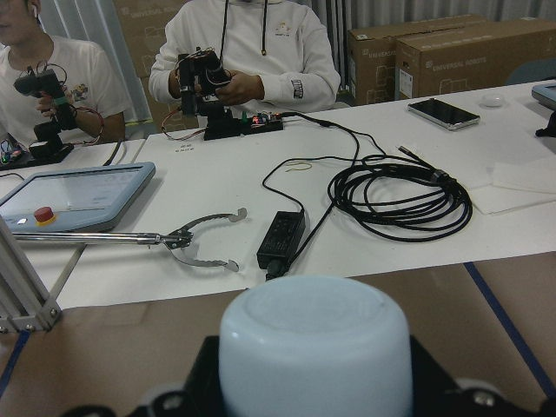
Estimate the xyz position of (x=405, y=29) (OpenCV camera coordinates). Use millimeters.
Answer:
(864, -1231, 2781)

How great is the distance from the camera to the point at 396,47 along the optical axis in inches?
103.79

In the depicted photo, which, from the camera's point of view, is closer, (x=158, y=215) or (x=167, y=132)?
(x=158, y=215)

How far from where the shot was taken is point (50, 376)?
385 millimetres

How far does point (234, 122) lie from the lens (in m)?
1.00

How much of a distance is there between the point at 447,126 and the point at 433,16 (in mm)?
2611

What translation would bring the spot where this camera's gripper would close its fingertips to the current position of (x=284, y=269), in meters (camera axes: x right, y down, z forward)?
(-0.005, 0.026, 0.393)

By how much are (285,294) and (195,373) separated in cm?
3.7

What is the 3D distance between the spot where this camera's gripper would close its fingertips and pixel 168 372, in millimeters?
259

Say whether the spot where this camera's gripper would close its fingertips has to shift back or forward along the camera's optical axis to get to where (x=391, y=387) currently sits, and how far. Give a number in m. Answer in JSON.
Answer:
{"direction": "back", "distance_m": 0.051}

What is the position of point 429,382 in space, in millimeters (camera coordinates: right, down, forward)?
(45, 52, 121)

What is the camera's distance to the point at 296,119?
102.3 centimetres

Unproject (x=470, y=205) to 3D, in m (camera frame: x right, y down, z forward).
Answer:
(0.298, -0.005, 0.633)

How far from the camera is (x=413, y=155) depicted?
0.75 meters

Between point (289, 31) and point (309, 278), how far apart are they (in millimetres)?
1260

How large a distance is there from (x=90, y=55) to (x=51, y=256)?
0.85 meters

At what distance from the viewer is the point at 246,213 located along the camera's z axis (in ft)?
2.28

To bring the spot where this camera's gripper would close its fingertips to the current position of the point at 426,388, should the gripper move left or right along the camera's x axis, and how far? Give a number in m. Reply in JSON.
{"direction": "right", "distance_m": 0.033}

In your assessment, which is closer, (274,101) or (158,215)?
(158,215)

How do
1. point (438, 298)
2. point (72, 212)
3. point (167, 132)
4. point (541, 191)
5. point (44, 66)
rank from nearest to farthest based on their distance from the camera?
point (438, 298), point (541, 191), point (72, 212), point (167, 132), point (44, 66)

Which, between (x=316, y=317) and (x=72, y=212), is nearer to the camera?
(x=316, y=317)

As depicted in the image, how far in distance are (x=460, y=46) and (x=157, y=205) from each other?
220.3 cm

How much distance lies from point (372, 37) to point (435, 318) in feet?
8.81

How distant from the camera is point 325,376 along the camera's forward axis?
3.95 inches

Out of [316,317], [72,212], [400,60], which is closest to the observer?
[316,317]

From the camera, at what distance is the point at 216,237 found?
0.66 metres

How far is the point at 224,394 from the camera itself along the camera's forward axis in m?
0.12
